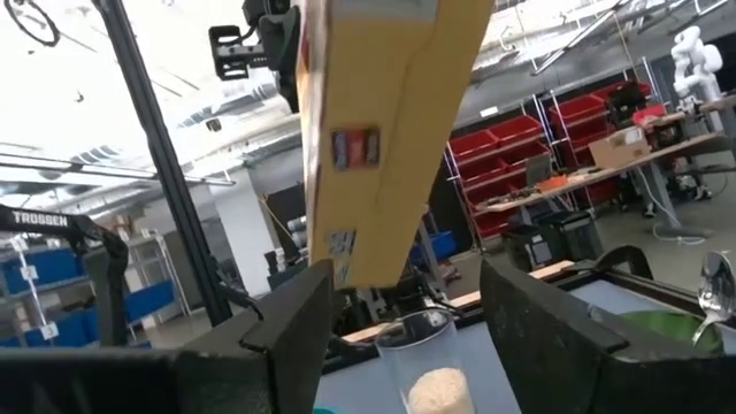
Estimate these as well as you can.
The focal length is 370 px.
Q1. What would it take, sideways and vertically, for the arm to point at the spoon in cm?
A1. 24.3 cm to the right, 9.5 cm down

